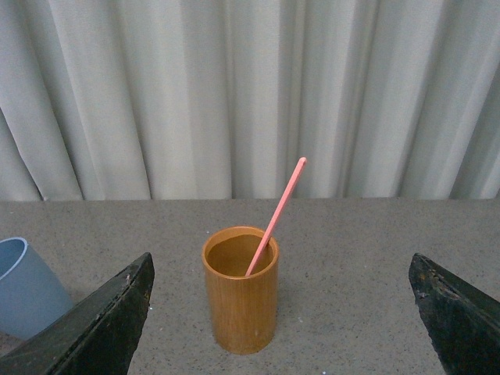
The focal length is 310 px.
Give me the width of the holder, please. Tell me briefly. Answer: Best guess: 75 millimeters.
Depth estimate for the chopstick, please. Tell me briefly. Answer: It's roughly 330 millimeters from the lens.
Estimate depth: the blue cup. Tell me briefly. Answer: The camera is 321 millimeters from the blue cup.
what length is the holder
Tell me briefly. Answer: My estimate is 146 millimeters.
